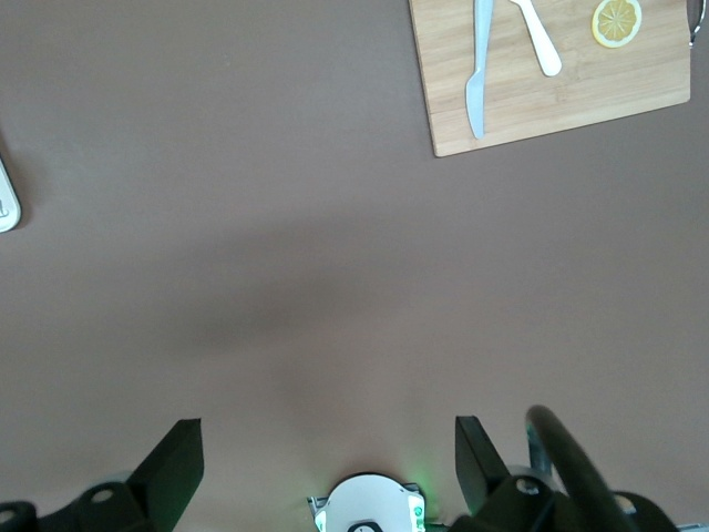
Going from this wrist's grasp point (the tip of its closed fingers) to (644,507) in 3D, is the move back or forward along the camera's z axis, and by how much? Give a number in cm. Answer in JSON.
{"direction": "back", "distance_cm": 7.0}

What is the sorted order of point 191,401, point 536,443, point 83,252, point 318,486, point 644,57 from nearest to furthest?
point 536,443
point 644,57
point 83,252
point 191,401
point 318,486

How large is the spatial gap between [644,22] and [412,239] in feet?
1.26

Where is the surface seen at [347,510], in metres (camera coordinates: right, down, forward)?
(-0.016, 0.382, 0.671)

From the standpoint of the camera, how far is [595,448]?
2.276 ft

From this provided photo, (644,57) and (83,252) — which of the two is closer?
(644,57)

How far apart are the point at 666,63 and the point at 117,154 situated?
2.332ft

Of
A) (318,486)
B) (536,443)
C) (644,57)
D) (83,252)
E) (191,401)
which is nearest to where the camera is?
(536,443)

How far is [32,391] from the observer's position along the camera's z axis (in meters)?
0.66

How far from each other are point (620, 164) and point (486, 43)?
0.795 ft

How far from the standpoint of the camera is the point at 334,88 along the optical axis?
543mm

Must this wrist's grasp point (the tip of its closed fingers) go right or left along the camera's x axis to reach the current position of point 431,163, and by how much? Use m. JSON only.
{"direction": "right", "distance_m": 0.109}

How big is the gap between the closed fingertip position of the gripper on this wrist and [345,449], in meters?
0.58

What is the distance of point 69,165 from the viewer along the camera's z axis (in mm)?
569

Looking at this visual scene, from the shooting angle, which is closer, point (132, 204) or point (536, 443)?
point (536, 443)

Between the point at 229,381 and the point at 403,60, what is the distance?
1.705ft

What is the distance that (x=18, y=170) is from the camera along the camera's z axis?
0.57m

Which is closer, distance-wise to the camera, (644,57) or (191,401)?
(644,57)

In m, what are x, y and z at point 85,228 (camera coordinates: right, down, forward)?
(-0.379, -0.054, 0.593)

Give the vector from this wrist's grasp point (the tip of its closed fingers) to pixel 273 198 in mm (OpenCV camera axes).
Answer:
(-103, -153, 418)

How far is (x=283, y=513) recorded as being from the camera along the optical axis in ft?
2.40

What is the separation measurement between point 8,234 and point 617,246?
856 millimetres

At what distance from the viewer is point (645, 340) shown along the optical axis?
64.1 centimetres

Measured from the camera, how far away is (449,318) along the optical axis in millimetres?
631

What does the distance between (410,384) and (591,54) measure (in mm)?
507

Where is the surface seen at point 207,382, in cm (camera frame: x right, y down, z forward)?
(-23.1, 17.8, 66.0)

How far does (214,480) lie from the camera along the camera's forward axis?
2.332ft
